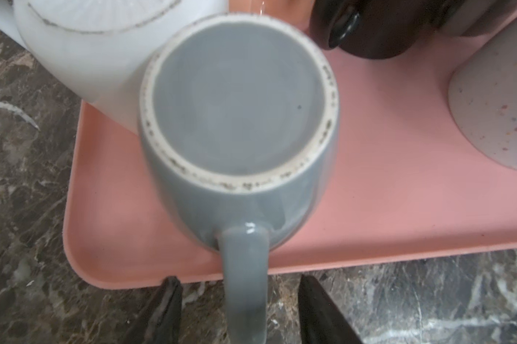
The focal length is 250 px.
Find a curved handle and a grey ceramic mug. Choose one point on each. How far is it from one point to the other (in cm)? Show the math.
Curved handle: pixel (244, 242), depth: about 6.6 cm
Grey ceramic mug: pixel (239, 124), depth: about 6.4 cm
Offset in the image plane: about 2.9 cm
Depth offset = 6.6 - 6.4 = 0.2 cm
Total distance = sqrt(offset in the image plane^2 + depth offset^2) = sqrt(2.9^2 + 0.2^2) = 2.9 cm
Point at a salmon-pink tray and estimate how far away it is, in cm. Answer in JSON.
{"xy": [417, 199], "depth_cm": 15.7}
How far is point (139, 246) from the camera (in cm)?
14.8
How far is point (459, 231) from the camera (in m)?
0.150
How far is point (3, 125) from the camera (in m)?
0.180
